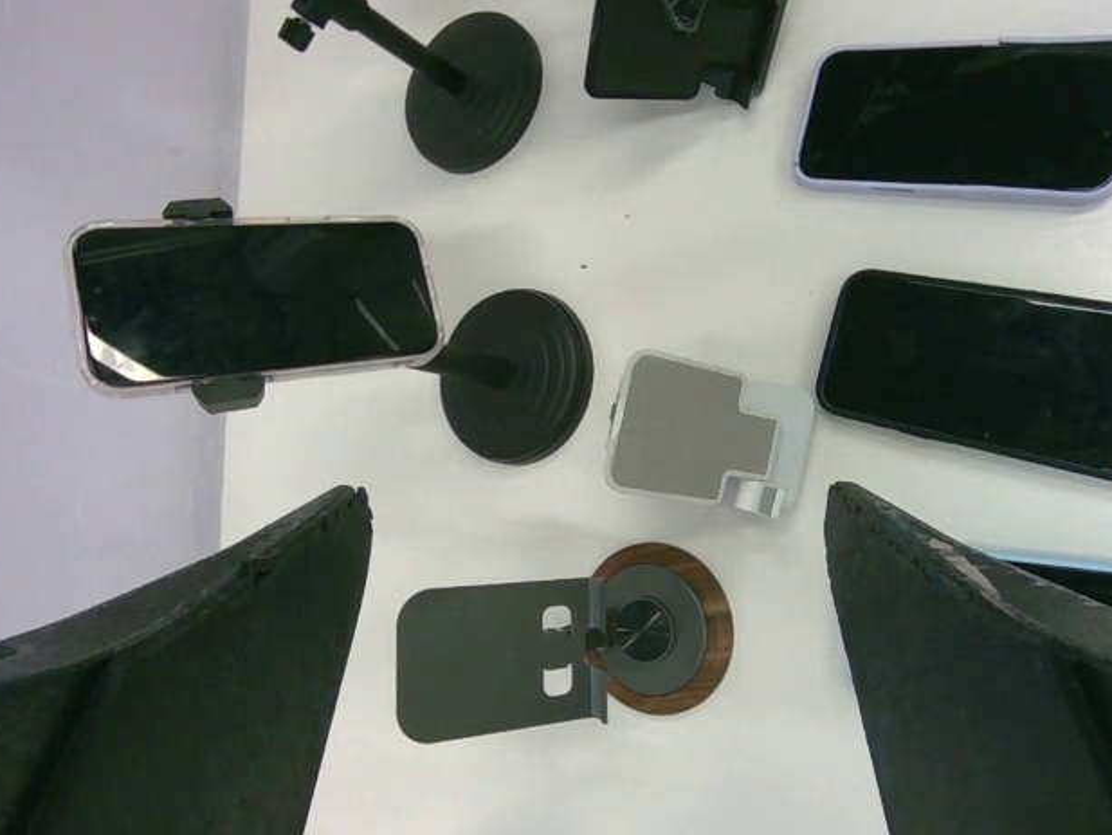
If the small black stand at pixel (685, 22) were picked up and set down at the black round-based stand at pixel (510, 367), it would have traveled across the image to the left.
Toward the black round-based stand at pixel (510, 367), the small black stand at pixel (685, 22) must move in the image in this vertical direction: down.
